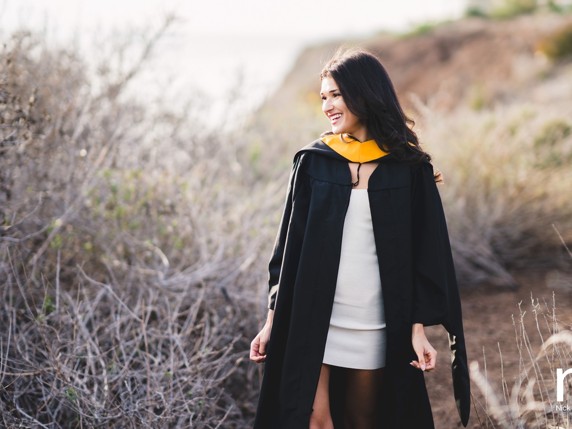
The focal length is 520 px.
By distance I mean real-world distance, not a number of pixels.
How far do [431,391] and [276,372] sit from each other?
1638 mm

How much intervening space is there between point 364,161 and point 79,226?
253cm

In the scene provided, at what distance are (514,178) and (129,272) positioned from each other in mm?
3821

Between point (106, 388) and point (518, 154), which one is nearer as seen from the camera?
point (106, 388)

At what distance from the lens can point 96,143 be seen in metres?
4.45

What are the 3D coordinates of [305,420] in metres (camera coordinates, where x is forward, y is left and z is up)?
(2.01, -0.08, -0.80)

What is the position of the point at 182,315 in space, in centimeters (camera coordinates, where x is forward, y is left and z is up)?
(372, 74, -73)

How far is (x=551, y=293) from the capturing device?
4.39 meters

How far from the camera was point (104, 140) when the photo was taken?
473cm

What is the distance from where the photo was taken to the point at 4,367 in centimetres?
253

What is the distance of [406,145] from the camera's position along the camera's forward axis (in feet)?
6.67

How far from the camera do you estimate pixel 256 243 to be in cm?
389

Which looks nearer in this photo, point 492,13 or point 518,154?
point 518,154

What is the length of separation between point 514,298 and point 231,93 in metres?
3.81

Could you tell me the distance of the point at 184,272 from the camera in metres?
3.66

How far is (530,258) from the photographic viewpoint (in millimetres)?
5277

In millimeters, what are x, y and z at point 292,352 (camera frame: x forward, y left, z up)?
(2027, -25, -540)

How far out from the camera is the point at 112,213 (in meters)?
3.90

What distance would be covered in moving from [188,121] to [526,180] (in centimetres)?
363

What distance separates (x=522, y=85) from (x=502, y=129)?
13352mm

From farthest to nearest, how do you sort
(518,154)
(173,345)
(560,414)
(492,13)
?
(492,13) > (518,154) > (173,345) > (560,414)

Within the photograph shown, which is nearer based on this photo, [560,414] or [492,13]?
[560,414]

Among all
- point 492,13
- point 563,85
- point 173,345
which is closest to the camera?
point 173,345
